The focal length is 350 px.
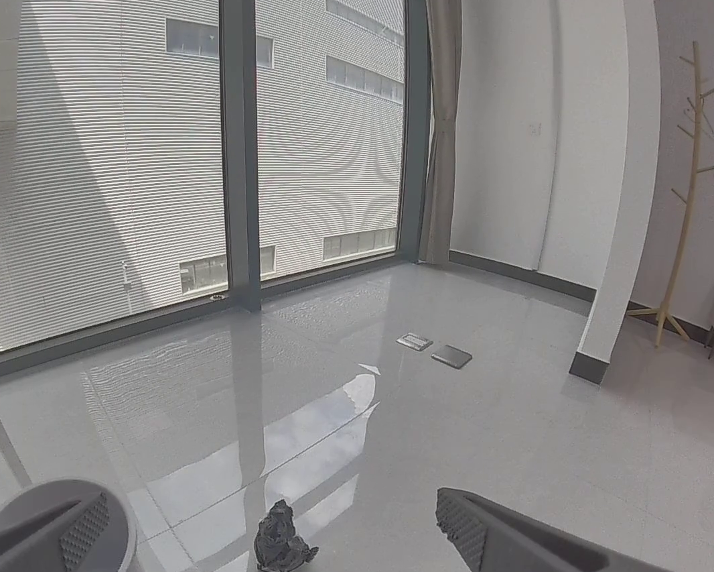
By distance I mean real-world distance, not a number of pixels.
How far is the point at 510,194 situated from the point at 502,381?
1.686m

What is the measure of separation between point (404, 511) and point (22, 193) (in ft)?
4.856

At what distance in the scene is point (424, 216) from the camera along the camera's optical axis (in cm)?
259.3

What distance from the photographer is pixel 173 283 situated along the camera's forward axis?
1.374 metres

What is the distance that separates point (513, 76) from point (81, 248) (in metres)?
2.737

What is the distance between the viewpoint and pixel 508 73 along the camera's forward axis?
87.16 inches

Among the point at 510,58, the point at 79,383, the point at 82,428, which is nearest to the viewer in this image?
the point at 82,428

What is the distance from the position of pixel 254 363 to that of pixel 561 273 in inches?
87.81

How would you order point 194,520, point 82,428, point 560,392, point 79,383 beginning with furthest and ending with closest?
point 560,392 > point 79,383 > point 82,428 > point 194,520

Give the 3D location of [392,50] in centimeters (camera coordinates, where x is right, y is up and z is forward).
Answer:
(30.8, 158.4, 217.8)

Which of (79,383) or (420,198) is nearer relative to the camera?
(79,383)

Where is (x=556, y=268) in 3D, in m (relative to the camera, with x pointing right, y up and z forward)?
(1.427, 0.144, 2.396)

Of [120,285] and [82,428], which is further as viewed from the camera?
[120,285]

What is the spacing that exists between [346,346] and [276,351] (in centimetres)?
27.3

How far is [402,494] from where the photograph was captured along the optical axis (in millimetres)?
692

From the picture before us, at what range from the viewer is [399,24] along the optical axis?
218.4 cm

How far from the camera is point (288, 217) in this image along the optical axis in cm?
178.8

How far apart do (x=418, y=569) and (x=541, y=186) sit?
8.025 feet

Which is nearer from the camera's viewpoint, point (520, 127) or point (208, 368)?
point (208, 368)

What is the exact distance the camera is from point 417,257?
269.7cm

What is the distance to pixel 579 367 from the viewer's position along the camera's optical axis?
4.189 feet

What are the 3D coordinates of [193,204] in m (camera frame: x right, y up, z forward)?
(-0.692, 0.372, 1.378)

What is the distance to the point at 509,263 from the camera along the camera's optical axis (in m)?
2.570
